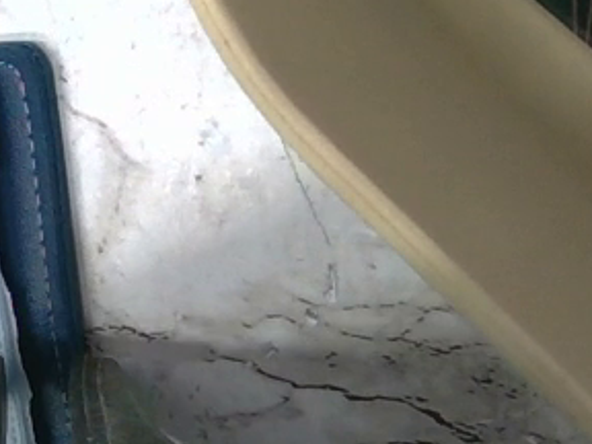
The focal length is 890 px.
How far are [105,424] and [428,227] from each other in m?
0.055

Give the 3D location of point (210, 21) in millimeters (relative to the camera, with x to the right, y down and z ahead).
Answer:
(-7, -15, 69)

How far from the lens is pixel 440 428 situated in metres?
0.123

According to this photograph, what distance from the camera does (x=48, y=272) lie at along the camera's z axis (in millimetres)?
140

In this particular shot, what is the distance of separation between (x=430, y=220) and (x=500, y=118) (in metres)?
0.027

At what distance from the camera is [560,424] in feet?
0.380

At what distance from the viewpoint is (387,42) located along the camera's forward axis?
0.282 ft

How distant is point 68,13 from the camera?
0.421 ft

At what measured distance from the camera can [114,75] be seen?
12.8cm

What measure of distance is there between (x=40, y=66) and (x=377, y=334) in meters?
0.063

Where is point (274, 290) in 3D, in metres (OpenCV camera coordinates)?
(-0.003, 0.010, 0.128)

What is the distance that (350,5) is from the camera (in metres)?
0.084

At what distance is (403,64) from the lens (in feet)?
0.281

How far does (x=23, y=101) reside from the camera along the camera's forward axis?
132mm

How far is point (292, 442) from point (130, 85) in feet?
0.190

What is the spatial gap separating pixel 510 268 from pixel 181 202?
0.221 feet

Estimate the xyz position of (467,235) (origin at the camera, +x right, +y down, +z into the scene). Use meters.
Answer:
(0.012, 0.001, 0.071)

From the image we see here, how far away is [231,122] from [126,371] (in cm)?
4.8
